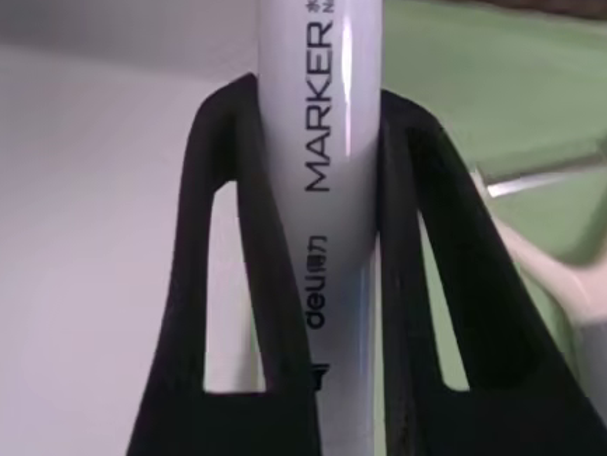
Point (191,2) is at a depth of 31.7 centimetres.
From the viewpoint of this photo, point (157,178) is 31.0 centimetres away.
The depth of point (25,449) is 29.8 centimetres.
Going straight from point (157,178) to point (25,449) covers 9.9 centimetres.
The scene depth at point (265,141) is 14.3 centimetres.
From the camera's viewpoint, the farther of point (593,108) and point (327,319) is point (593,108).
The estimated depth of point (175,114) from the camera is 31.3 centimetres.
